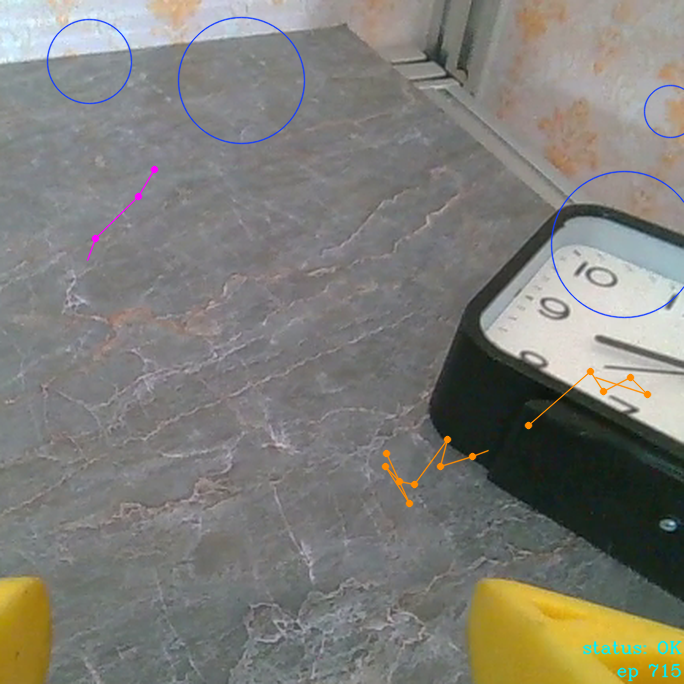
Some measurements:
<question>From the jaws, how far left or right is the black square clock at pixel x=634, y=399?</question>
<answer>Right by 0.105 meters</answer>
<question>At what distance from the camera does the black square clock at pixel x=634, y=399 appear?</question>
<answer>0.173 meters</answer>
